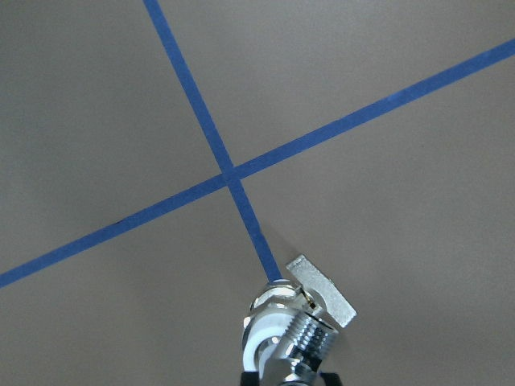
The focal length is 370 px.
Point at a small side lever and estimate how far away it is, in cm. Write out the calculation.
Pixel: (322, 289)
Opposite edges: (293, 260), (351, 319)
Size in the image = sqrt((351 - 293)**2 + (319 - 260)**2) = 83 px
Real size ~ 4.8 cm
Distance = focal length * real size / size in the image = 370 * 4.8 / 83 = 21.4 cm
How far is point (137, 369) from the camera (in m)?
0.286
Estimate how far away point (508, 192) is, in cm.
25.1
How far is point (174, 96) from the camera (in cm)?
28.1
